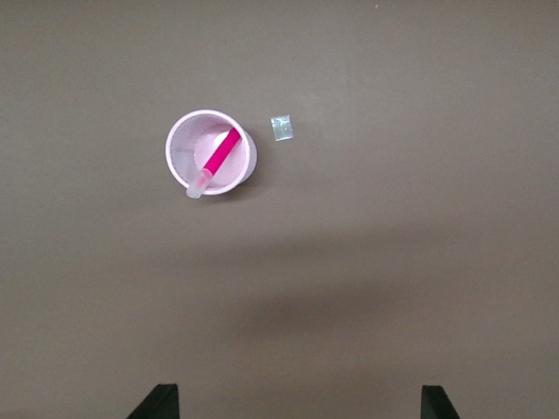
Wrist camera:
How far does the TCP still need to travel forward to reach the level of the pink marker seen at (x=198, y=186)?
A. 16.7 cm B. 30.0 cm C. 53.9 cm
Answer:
B.
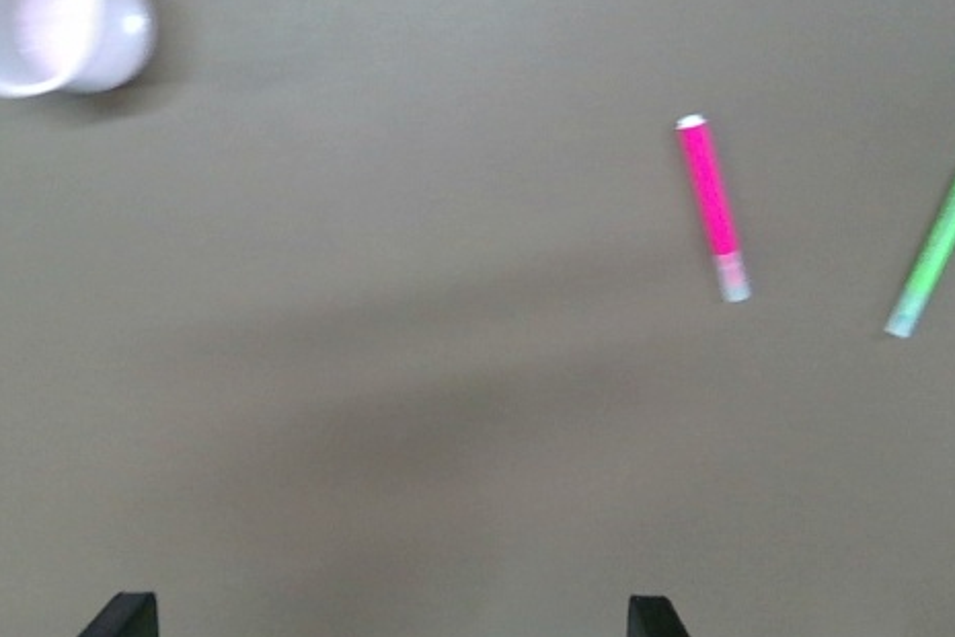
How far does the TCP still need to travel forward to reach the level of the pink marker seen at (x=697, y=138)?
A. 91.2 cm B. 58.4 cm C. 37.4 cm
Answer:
C.
